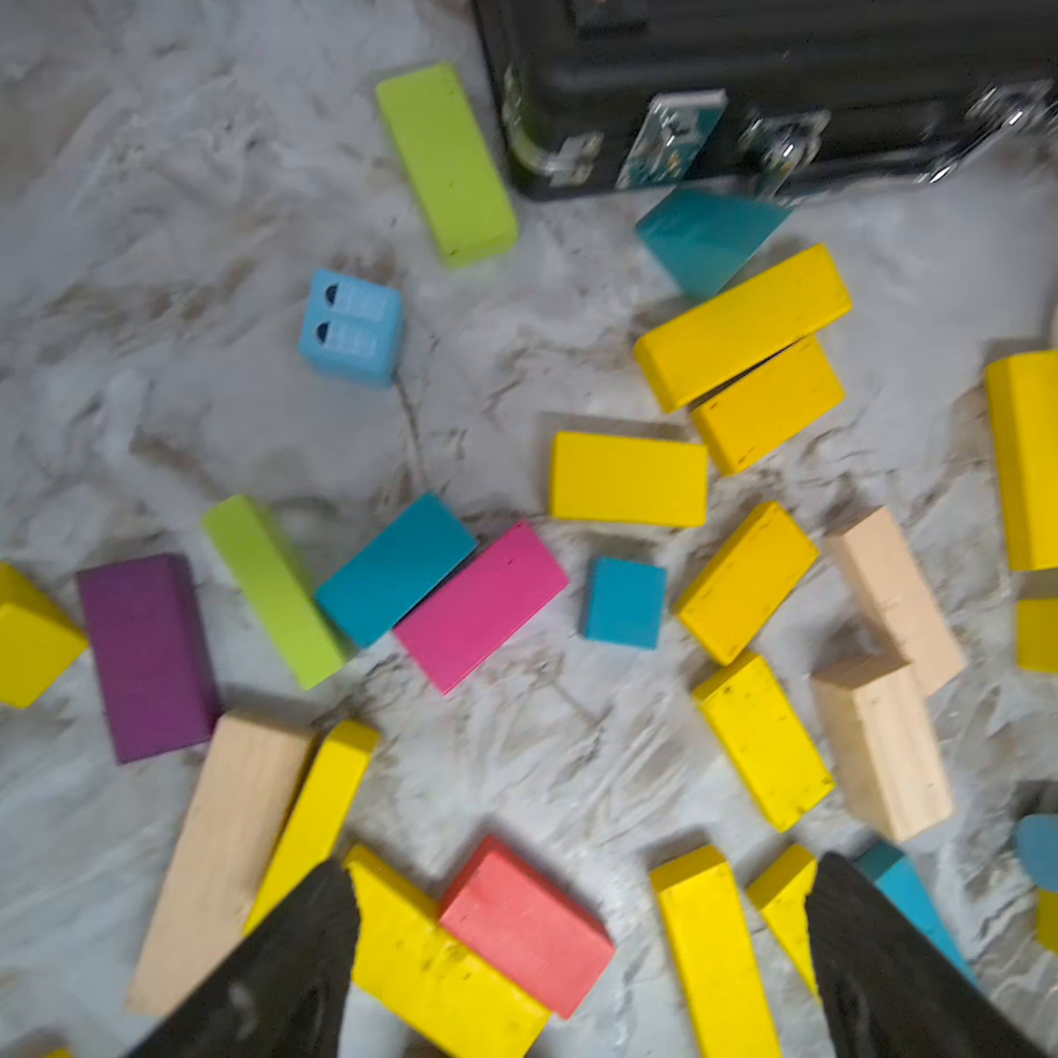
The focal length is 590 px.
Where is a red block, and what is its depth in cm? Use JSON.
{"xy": [508, 912], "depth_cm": 21.0}
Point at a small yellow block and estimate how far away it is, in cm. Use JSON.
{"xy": [3, 641], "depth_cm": 18.2}
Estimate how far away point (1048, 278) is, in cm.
29.0
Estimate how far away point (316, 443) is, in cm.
21.6
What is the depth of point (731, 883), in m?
0.227
